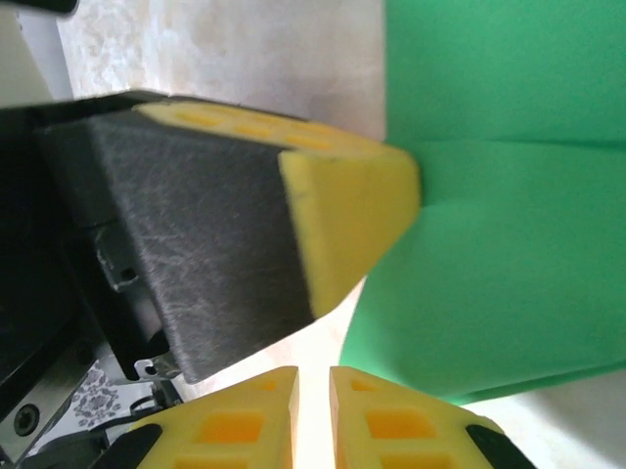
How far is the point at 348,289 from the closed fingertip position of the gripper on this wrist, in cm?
3.0

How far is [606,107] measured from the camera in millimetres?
62

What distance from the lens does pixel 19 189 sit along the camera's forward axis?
66 mm

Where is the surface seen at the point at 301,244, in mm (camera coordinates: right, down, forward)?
(-2, 1, 70)

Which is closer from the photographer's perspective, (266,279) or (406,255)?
(266,279)

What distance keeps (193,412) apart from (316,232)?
39 mm

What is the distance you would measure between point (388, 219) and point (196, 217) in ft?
0.139

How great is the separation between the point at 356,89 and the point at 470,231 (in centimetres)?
4.9

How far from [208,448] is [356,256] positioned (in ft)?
0.142

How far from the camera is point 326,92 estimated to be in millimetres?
113

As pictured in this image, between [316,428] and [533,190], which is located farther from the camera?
[316,428]

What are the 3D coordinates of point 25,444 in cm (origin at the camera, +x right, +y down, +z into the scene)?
(-5.6, 4.0, 7.4)

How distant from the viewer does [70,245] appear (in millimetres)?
75

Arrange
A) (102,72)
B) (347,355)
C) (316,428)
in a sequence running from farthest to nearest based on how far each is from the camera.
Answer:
(102,72), (316,428), (347,355)

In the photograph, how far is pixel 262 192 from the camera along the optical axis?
66mm

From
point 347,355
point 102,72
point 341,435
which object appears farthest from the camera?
point 102,72

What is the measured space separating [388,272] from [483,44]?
0.201 feet

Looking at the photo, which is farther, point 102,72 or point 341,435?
point 102,72

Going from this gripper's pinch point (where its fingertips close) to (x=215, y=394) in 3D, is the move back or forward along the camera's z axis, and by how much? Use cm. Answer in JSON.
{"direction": "back", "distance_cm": 1.9}

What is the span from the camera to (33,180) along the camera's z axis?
0.068m

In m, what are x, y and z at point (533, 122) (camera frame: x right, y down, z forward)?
(0.041, -0.022, 0.071)

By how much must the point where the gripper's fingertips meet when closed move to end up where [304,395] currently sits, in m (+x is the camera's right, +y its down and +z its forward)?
(-0.005, 0.035, 0.080)

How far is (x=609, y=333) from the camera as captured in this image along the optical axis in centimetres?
6.9

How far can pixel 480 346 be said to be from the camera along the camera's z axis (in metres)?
0.092

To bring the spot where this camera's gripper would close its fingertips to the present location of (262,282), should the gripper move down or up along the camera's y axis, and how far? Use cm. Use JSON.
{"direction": "up", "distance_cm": 2.7}

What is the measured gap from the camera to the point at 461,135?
83 mm
